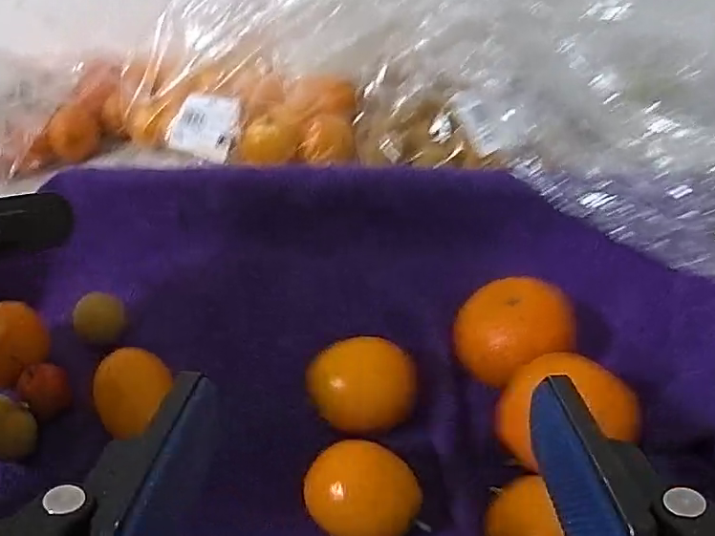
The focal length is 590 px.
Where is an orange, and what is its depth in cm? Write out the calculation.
Position in the image: (513, 322)
Endpoints: (457, 355), (566, 297)
Apparent size = √((566 − 457)² + (355 − 297)²) = 123 px
True size ≈ 4.3 cm
Distance = focal length × true size / apparent size = 590 × 4.3 / 123 = 20.6 cm
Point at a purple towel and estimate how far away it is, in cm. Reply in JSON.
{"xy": [237, 269], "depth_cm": 27.2}
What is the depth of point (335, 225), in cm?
27.2
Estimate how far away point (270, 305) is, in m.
0.252
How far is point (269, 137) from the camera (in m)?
0.328
